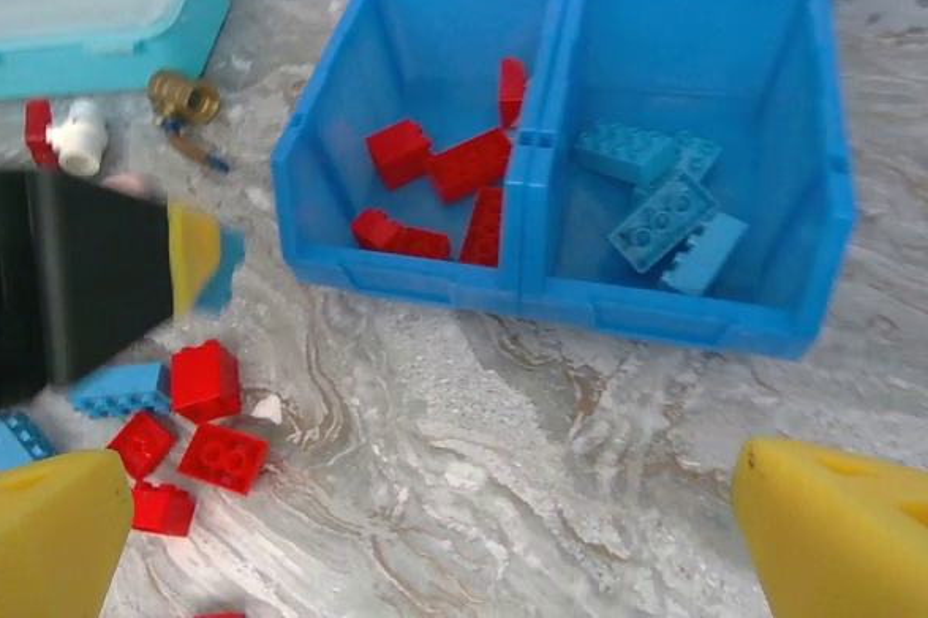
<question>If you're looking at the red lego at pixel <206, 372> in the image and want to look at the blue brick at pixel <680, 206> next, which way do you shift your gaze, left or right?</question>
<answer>Right.</answer>
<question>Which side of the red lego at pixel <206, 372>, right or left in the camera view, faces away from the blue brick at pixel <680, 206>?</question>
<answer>Left.</answer>
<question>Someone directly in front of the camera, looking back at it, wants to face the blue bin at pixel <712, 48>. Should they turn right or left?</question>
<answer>Left.</answer>
